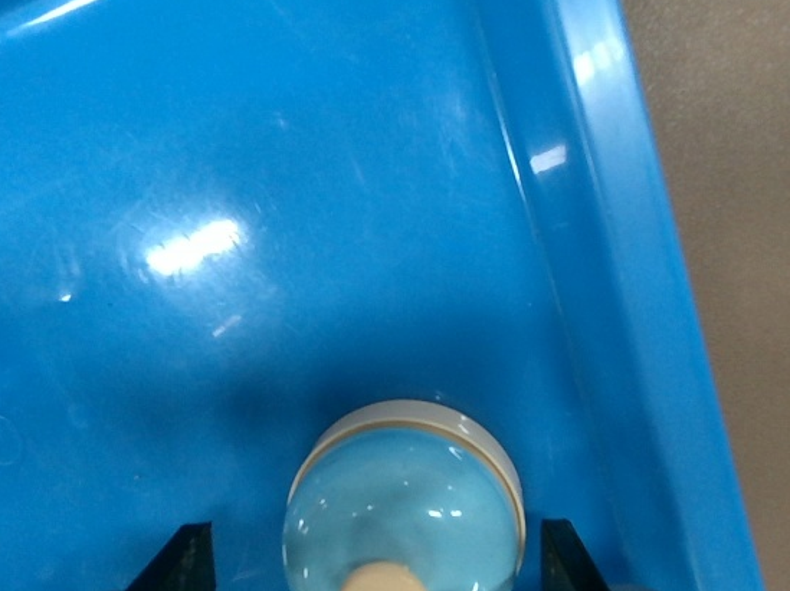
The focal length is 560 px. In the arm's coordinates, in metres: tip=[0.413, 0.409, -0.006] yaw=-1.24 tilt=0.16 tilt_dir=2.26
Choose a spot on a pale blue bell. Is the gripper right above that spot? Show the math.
Pale blue bell: at (403, 550)
Going straight down, the gripper lands at: (376, 531)
Gap right in the image ≈ 0.014 m
Gap up in the image ≈ 0.016 m (measured in the arm's xy plane; from this camera angle, the point appears below the landing spot)
Image right, in the arm's axes = (cos(yaw), sin(yaw)) = (cos(-1.24), sin(-1.24)) = (0.325, -0.946)
Image up, in the arm's axes = (-sin(yaw), cos(yaw)) = (0.946, 0.325)
Move = gap right × image right + gap up × image up = 0.014 × (0.325, -0.946) + 0.016 × (0.946, 0.325) = (0.020, -0.008) m
New position = tip + move = (0.413, 0.409) + (0.020, -0.008) = (0.433, 0.401) m
Distance to move = √(0.020² + (-0.008)²) = 0.022 m
Lined up (within 0.02 m)? 0.022 ≥ 0.02, so no
